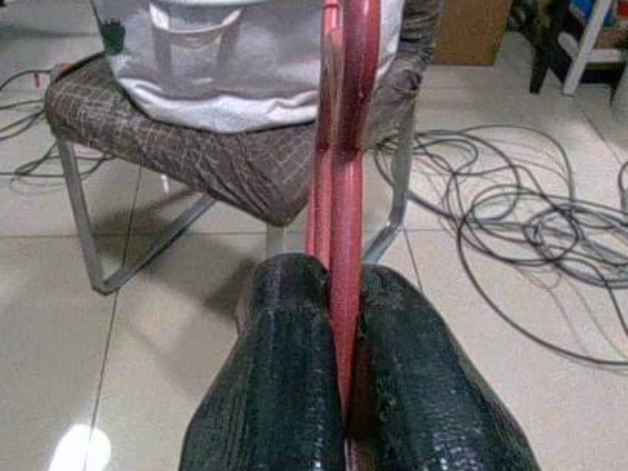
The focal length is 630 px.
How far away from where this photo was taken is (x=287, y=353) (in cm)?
6.7

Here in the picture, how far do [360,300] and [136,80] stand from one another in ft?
2.257

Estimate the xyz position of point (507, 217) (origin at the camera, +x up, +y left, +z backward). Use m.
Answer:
(0.034, -0.363, -1.202)

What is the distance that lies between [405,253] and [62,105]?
63.3cm

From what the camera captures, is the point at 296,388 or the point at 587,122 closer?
the point at 296,388

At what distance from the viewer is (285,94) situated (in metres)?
0.696

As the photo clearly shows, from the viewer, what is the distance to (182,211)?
3.800 ft

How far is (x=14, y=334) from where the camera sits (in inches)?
37.81

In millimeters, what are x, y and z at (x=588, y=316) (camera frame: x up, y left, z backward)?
(-131, -443, -1035)

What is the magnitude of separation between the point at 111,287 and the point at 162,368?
0.600ft

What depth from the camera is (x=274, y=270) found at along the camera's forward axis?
0.085 meters

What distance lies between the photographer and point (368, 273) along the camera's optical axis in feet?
0.289

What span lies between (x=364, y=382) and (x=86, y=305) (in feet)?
3.306

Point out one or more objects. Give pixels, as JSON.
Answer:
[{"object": "red wire hanger", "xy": [348, 68]}]

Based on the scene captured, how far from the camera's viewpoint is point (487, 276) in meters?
1.095

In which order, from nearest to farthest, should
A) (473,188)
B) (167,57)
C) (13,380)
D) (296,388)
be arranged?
(296,388), (167,57), (13,380), (473,188)

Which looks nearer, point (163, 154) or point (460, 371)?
point (460, 371)

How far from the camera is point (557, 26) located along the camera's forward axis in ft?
4.765
